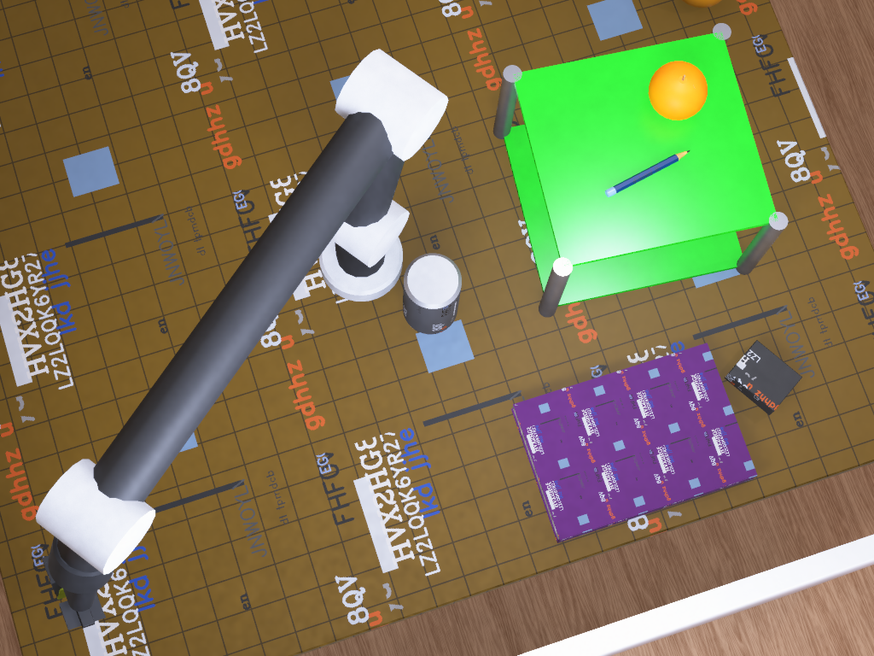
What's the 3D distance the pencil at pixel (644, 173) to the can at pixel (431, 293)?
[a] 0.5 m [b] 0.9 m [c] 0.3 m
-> [c]
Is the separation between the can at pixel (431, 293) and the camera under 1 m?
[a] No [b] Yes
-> [a]
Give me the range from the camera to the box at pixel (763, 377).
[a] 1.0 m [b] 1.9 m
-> [b]
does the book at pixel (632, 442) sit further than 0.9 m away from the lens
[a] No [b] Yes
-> [b]
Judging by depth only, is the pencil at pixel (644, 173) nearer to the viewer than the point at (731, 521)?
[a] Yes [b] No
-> [a]
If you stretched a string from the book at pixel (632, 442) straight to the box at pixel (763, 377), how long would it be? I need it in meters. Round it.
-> 0.2 m.
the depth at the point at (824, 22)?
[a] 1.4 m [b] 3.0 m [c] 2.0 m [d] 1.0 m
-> [b]
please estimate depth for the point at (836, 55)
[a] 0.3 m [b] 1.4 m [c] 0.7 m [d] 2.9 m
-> [d]
